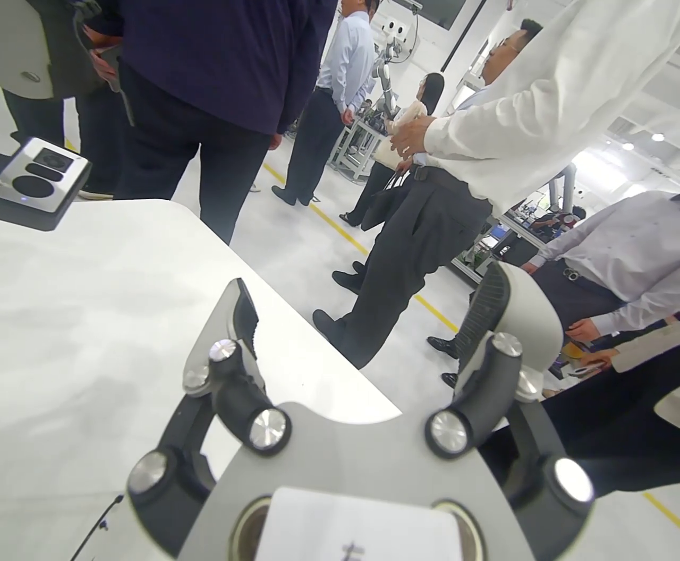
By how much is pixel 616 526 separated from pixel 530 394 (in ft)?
8.489

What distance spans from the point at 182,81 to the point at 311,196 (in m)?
1.819

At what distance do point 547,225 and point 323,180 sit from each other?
299.4cm

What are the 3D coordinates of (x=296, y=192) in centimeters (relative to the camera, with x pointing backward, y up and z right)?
(-226.0, 67.3, -61.5)

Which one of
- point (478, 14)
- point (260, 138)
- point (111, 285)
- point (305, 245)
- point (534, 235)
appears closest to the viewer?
point (111, 285)

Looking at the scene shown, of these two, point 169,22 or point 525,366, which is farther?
point 169,22

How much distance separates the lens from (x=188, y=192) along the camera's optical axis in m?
1.655

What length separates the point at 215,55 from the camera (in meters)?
0.572

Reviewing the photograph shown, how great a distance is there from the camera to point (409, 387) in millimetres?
1420

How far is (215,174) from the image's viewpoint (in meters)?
0.790

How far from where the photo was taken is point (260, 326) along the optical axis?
17.37 inches

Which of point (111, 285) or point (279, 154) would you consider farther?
point (279, 154)

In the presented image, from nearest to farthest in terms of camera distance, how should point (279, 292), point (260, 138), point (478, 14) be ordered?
point (260, 138) < point (279, 292) < point (478, 14)

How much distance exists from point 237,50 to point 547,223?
3.647 metres

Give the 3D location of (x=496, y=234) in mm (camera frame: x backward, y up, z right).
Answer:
(-3142, 371, 1811)

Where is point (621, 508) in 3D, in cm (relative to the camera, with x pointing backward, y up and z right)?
(-155.1, -164.9, 174.9)

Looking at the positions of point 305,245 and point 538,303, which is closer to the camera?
point 538,303

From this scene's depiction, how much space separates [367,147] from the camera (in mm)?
3894

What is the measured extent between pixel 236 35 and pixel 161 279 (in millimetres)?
591

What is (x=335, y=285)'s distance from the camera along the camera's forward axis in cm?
179.3

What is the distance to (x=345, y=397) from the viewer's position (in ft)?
1.393

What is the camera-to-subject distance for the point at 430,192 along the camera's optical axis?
2.114 feet

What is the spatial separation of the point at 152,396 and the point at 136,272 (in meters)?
0.217
